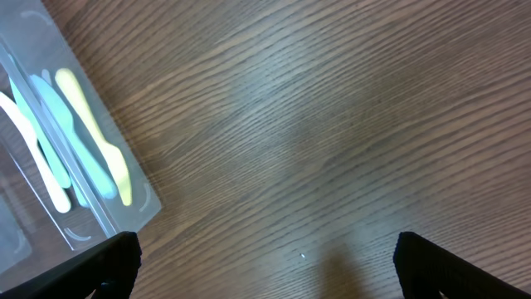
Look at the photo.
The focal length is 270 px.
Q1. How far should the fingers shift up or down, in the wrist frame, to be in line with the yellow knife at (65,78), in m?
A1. up 0.017 m

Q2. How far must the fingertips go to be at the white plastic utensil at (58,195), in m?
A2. 0.366 m

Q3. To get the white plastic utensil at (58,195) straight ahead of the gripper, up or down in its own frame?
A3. down

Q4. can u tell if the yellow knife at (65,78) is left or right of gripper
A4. left

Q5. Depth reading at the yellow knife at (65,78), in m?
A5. 0.306 m

